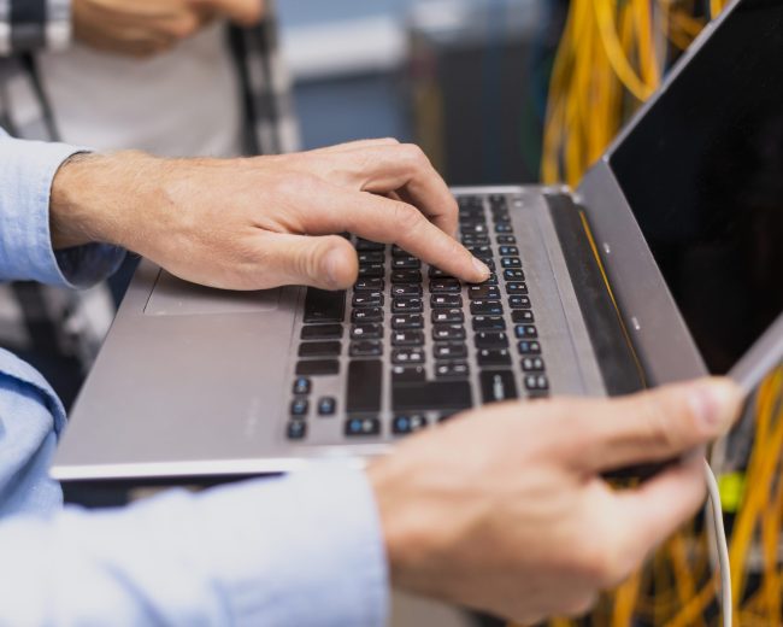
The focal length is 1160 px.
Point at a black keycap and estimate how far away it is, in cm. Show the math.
Position in the image: (431, 396)
Opposite edges: (392, 397), (471, 394)
Apparent size = √((471 − 392)² + (397 − 394)²) = 79 px
Physical size ≈ 3.6 cm
Depth = focal length × physical size ÷ apparent size = 1160 × 3.6 ÷ 79 = 52.9 cm
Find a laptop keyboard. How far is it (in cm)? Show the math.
Position in the image: (421, 337)
Opposite edges: (290, 406), (524, 279)
Apparent size = √((524 − 290)² + (406 − 279)²) = 266 px
Physical size ≈ 12.8 cm
Depth = focal length × physical size ÷ apparent size = 1160 × 12.8 ÷ 266 = 55.8 cm
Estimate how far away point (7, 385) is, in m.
0.57
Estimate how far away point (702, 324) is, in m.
0.52
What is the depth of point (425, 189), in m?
0.62
